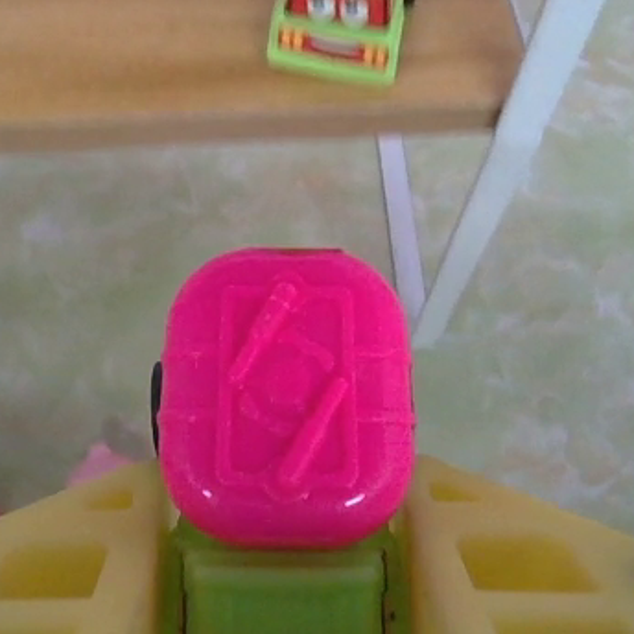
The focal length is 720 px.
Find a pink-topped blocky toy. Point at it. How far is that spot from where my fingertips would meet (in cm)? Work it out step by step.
Where the fingertips would meet: pixel (282, 496), depth ≈ 9.3 cm
Pink-topped blocky toy: pixel (286, 421), depth ≈ 6.7 cm
Ahead = object depth - fingertip depth = 6.7 - 9.3 = -2.6 cm
Right of the fingertips ≈ 0.0 cm
Down from the fingertips ≈ -1.7 cm
Straight-line distance = sqrt(ahead^2 + right^2 + down^2) = sqrt((-2.6)^2 + 0.0^2 + (-1.7)^2) = 3.1 cm
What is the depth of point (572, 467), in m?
0.279
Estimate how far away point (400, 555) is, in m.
0.079
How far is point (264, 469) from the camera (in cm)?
6.6
